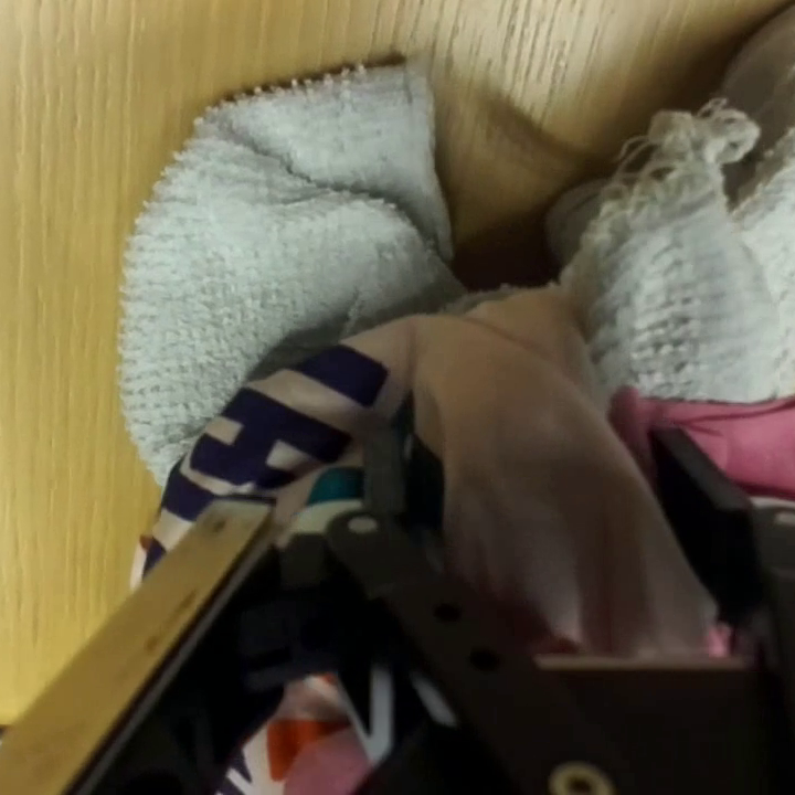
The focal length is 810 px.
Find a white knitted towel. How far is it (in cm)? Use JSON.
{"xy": [289, 239], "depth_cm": 18.7}
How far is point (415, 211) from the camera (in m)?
0.197
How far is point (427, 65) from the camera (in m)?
0.192
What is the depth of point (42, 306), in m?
0.201
